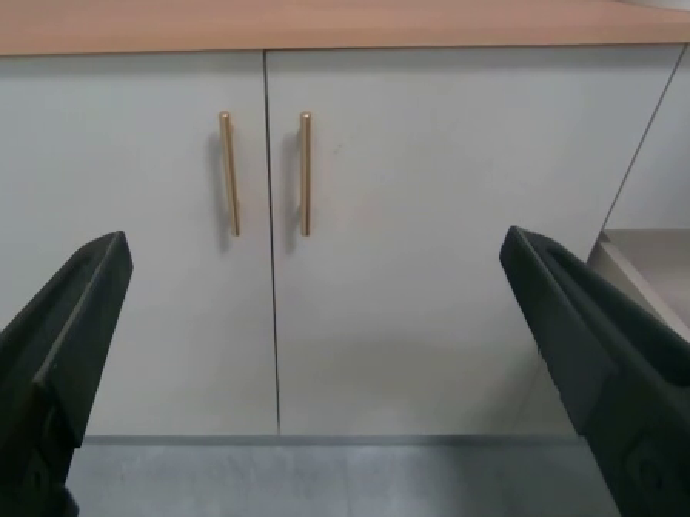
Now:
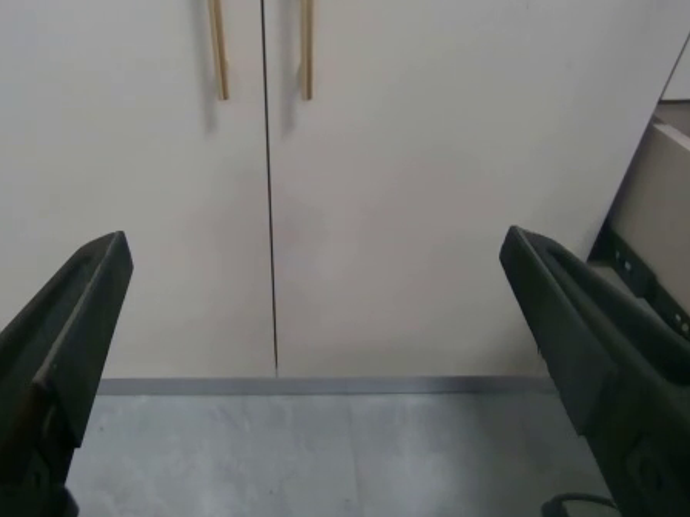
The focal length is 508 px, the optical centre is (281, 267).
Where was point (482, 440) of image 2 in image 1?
[463, 488]
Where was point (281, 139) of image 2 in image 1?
[283, 256]
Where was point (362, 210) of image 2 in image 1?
[353, 307]
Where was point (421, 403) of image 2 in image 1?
[409, 455]
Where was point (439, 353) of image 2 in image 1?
[423, 415]
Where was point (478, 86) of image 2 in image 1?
[450, 219]
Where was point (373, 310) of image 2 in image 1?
[364, 382]
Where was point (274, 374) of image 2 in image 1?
[277, 432]
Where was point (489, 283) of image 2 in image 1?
[465, 362]
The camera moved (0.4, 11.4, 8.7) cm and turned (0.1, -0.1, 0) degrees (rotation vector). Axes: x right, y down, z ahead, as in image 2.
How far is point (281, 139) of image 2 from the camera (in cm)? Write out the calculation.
Same point in image 1: (283, 256)
Lens distortion: small
Without the rotation = (283, 256) rotated by (-0.1, 0.1, 0) degrees = (284, 257)
Shift in y = 257 - 139 = 118 px
Pixels from centre = 257 - 267 = -10 px
Depth = (focal length × move down - pixels from centre × move ahead) / shift = (508 × 11.4 - (-10) × 8.7) / 118 = (5791.2 - (-87)) / 118 = 5878.2 / 118 = 49.8 cm
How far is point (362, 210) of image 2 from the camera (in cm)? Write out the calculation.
Same point in image 1: (353, 307)
Lens distortion: small
Without the rotation = (353, 307) rotated by (-0.1, 0.1, 0) degrees = (354, 308)
Shift in y = 308 - 210 = 98 px
Pixels from centre = 308 - 267 = 41 px
Depth = (focal length × move down - pixels from centre × move ahead) / shift = (508 × 11.4 - 41 × 8.7) / 98 = (5791.2 - 356.7) / 98 = 5434.5 / 98 = 55.5 cm
